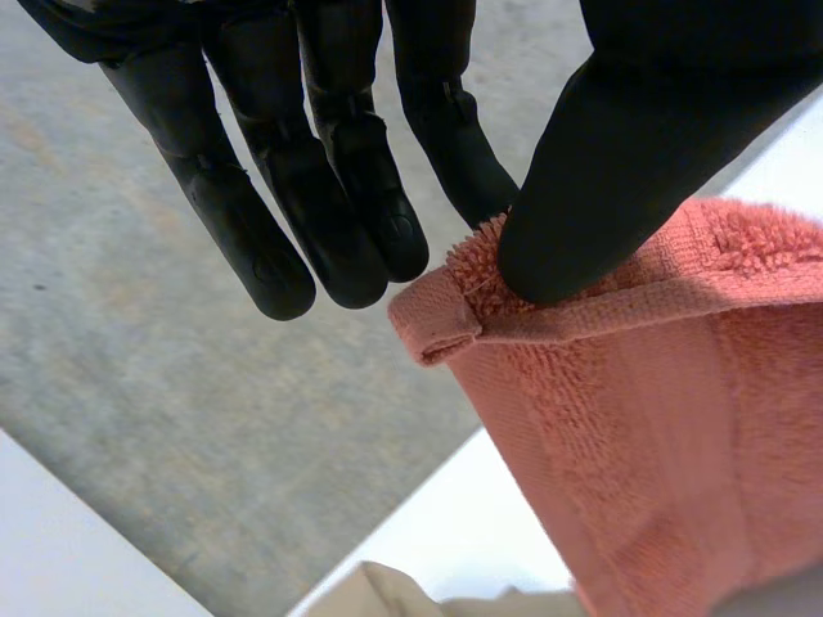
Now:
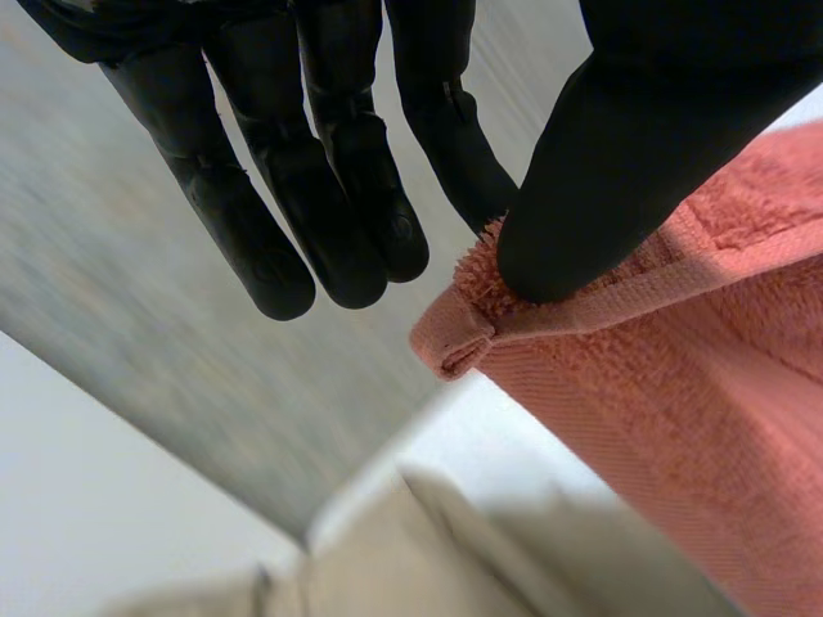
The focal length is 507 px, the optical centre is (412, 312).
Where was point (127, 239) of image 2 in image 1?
[119, 332]
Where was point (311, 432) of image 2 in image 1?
[277, 527]
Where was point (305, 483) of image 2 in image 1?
[267, 583]
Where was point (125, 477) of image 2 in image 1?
[83, 568]
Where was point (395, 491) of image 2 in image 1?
[351, 575]
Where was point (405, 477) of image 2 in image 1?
[363, 562]
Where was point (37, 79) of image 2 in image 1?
[61, 191]
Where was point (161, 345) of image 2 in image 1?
[137, 433]
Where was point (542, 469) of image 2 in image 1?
[499, 564]
